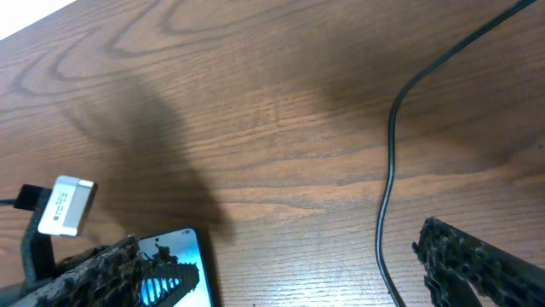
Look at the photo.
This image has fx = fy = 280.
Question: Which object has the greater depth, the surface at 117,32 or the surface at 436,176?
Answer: surface at 117,32

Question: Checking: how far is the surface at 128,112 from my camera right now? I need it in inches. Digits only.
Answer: 13.4

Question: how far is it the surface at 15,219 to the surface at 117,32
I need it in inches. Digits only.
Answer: 11.7

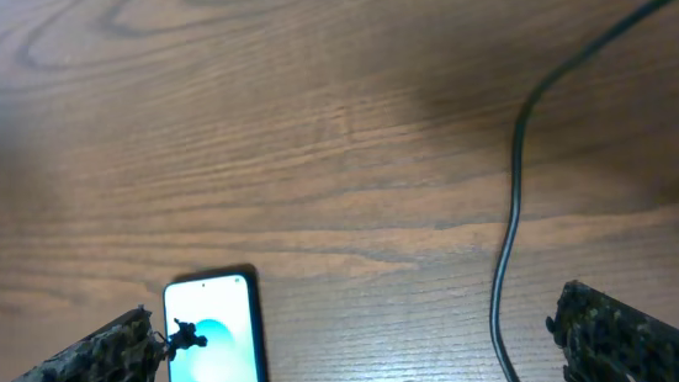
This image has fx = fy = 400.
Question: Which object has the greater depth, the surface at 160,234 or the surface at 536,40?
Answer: surface at 160,234

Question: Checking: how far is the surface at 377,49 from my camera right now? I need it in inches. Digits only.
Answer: 10.6

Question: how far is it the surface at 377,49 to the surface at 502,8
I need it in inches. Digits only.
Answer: 3.2

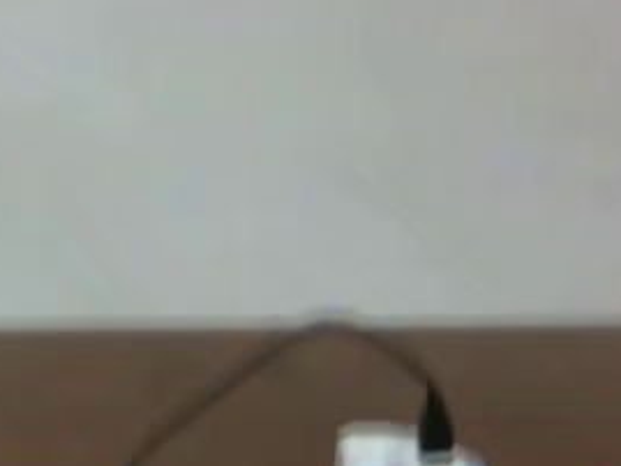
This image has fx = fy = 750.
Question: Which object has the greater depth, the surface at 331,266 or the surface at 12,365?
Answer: surface at 331,266

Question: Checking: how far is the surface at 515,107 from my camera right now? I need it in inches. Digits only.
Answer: 25.5

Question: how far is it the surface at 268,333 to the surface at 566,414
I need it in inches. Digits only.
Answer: 9.5

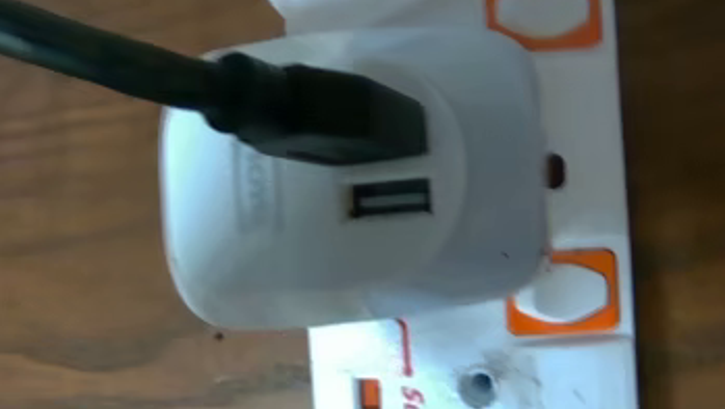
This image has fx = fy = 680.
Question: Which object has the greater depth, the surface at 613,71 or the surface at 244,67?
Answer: surface at 613,71

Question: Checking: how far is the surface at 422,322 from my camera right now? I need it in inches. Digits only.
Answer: 5.4

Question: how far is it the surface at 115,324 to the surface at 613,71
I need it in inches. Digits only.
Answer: 5.9

